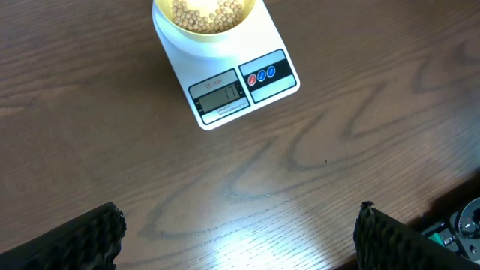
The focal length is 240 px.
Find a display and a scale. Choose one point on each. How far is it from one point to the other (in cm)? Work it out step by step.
Display: pixel (226, 94), depth ≈ 32.3 cm
Scale: pixel (235, 72), depth ≈ 32.5 cm
Difference across the image ≈ 3.3 cm
Depth difference = 32.5 - 32.3 = 0.2 cm
Straight-line distance = √(difference across the image² + depth difference²) = √(3.3² + 0.2²) = 3.3 cm
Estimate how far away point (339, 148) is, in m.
0.351
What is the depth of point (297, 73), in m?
0.357
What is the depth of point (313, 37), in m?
0.366
